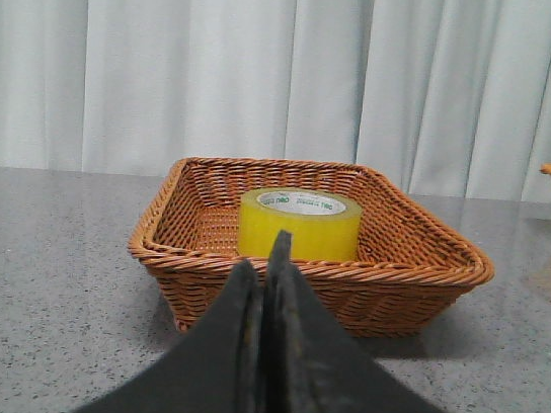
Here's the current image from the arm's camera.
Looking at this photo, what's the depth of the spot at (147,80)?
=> 0.747 metres or so.
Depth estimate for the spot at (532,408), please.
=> That's 0.298 metres.
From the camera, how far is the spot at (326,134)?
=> The depth is 0.785 metres.
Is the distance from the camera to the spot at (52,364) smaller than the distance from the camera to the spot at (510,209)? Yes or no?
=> Yes
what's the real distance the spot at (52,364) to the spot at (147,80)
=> Around 0.534 metres.
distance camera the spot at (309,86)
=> 0.758 metres from the camera.
